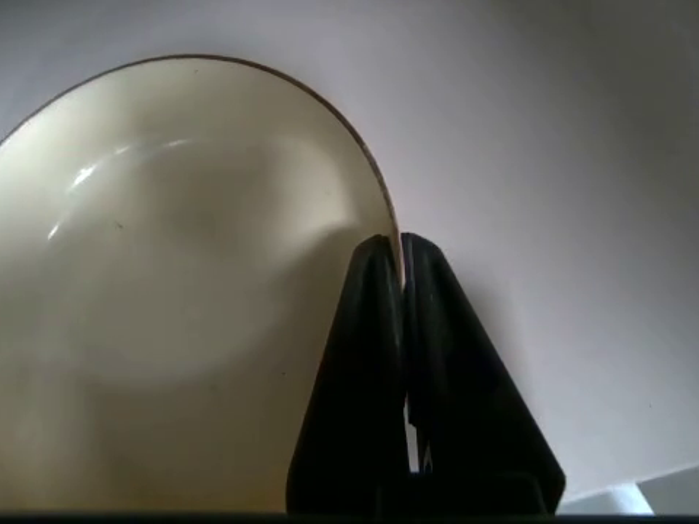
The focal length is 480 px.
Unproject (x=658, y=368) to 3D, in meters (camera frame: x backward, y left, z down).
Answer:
(-0.142, -0.094, 0.033)

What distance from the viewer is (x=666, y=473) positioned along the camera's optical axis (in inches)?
5.35

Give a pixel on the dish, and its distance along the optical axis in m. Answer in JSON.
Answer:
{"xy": [146, 277], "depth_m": 0.176}

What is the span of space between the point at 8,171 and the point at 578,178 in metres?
0.199

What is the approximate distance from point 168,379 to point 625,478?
0.150 metres

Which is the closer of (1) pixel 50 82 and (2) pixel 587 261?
(2) pixel 587 261

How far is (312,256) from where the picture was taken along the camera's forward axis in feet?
0.531

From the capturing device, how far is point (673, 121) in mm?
157

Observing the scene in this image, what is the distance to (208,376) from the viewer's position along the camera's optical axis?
16.7cm

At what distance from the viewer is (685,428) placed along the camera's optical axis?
0.137m

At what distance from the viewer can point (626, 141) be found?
159mm

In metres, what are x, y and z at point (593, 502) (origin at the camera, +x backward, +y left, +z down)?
(-0.138, -0.072, 0.071)

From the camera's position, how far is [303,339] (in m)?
0.159

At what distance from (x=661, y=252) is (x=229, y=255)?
0.144m

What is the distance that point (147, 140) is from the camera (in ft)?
0.583

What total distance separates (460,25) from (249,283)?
0.415 ft

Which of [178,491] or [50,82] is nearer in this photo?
[178,491]
